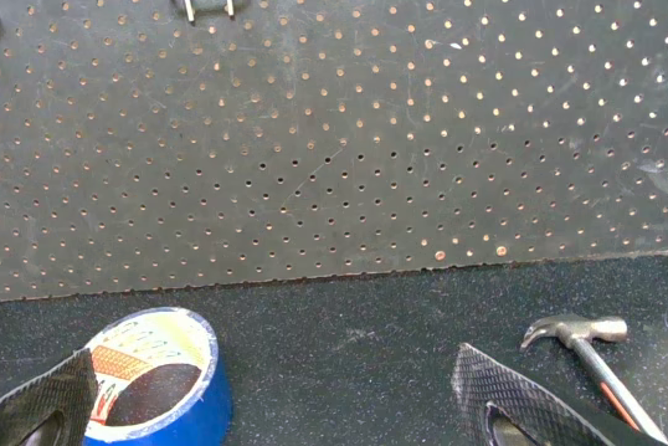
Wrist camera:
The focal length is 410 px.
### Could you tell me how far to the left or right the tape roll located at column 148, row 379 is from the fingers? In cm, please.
Left: 9.0 cm.

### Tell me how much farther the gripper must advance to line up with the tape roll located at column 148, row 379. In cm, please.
12.1 cm.

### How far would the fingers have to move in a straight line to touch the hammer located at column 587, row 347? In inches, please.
9.8 in.

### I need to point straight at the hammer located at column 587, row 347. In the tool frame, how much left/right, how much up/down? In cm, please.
Right: 19.1 cm, down: 11.0 cm.

